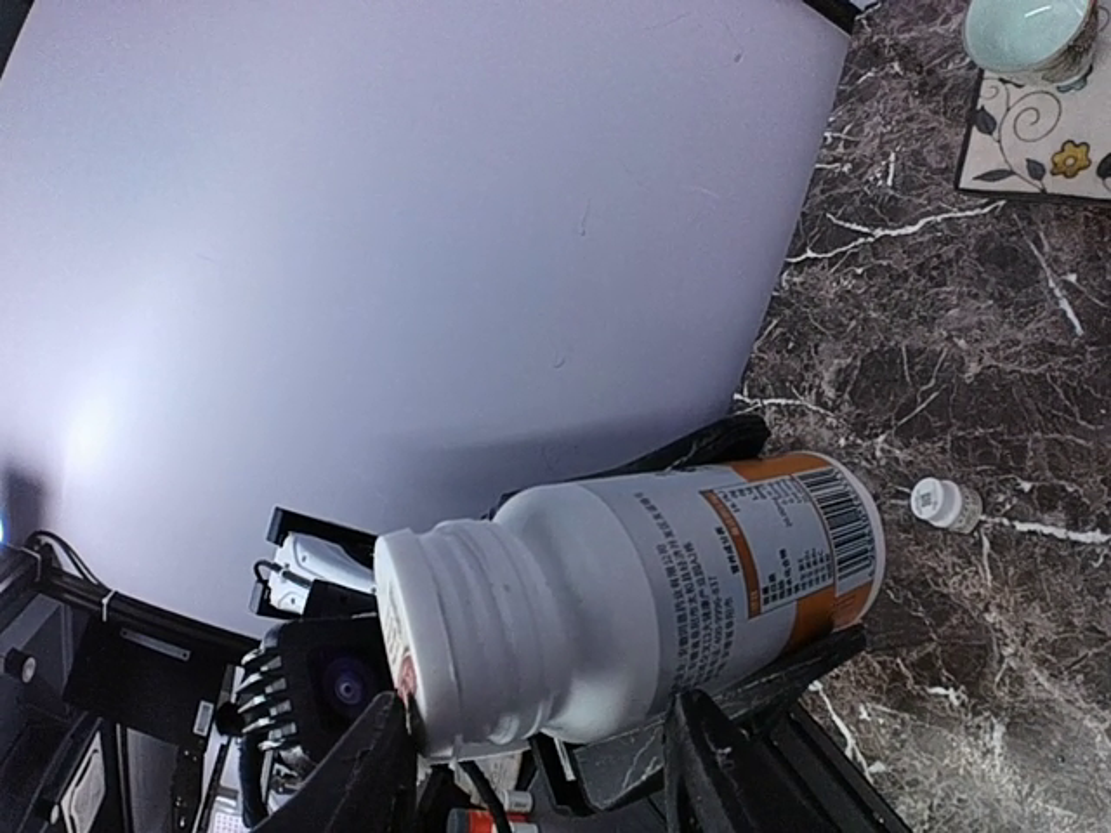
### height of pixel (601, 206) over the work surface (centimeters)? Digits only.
20.1

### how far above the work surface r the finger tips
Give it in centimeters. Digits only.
31.8

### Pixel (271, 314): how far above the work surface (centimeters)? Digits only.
48.7

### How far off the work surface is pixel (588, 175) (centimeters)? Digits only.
22.6

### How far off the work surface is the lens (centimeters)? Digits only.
36.0

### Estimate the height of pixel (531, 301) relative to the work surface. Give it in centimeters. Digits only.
23.5

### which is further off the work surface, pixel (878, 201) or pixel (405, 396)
pixel (405, 396)

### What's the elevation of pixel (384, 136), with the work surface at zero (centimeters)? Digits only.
43.9

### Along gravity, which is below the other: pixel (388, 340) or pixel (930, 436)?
pixel (930, 436)

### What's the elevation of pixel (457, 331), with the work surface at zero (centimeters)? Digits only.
29.6

